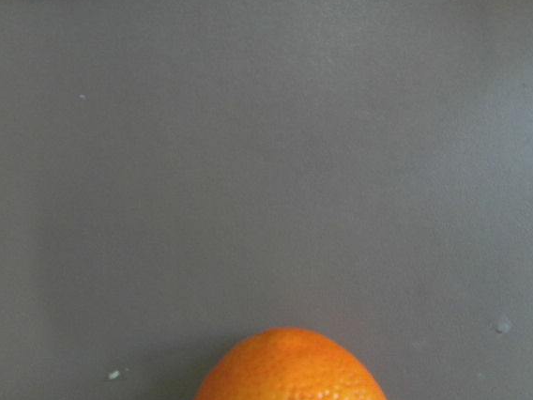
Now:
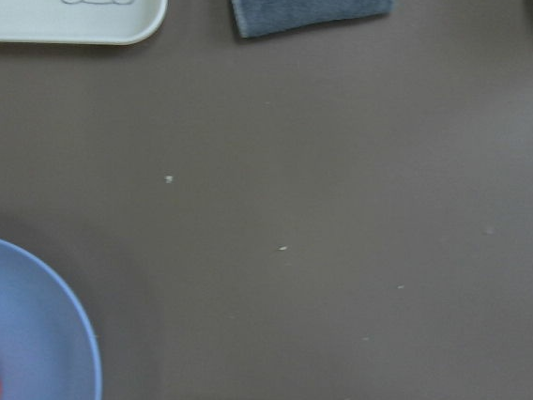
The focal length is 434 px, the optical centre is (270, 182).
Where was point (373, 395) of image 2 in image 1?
out of view
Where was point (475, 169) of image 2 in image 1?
[470, 210]
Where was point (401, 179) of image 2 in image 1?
[336, 233]
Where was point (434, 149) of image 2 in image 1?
[394, 176]
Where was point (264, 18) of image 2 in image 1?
out of view
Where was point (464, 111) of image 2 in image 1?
[446, 105]
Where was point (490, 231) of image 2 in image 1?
[503, 324]
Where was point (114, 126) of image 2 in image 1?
out of view
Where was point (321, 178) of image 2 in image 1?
[189, 236]
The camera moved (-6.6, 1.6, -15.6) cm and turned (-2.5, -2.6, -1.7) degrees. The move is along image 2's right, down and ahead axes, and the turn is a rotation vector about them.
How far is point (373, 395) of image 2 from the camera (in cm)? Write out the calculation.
Match in image 1: out of view, so can't triangulate
Depth by eye ≈ 32.8 cm
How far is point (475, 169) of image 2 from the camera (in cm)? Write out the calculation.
Match in image 1: (470, 210)
Lens distortion: small
With the camera's turn undone = (470, 210) rotated by (2.5, 2.6, 1.7) degrees = (493, 198)
Parallax in y = 198 - 169 = 29 px
Pixels from centre = 198 - 182 = 16 px
Depth = (focal length × move down - pixels from centre × move ahead) / parallax = (434 × 1.6 - 16 × (-15.6)) / 29 = (694.4 - (-249.6)) / 29 = 944 / 29 = 32.6 cm
